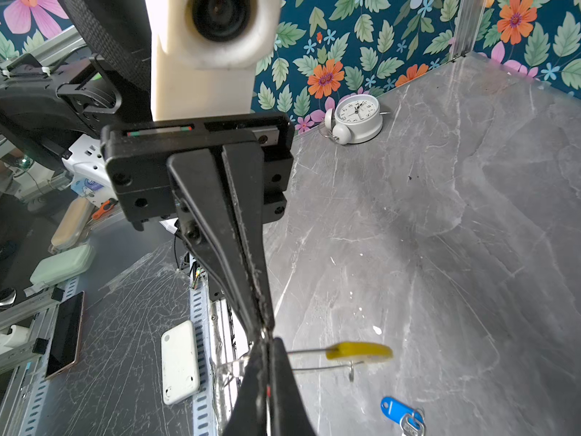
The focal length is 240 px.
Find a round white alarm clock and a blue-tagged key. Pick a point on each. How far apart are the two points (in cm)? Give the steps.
Round white alarm clock: at (356, 120), depth ≈ 57.6 cm
Blue-tagged key: at (394, 409), depth ≈ 31.9 cm
Difference in the image plane ≈ 44.3 cm
Depth difference = 57.6 − 31.9 = 25.7 cm
Distance = √(difference in the image plane² + depth difference²) = √(44.3² + 25.7²) = 51.2 cm
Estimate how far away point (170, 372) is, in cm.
41.3
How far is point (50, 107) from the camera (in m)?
0.23
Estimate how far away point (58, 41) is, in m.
0.47
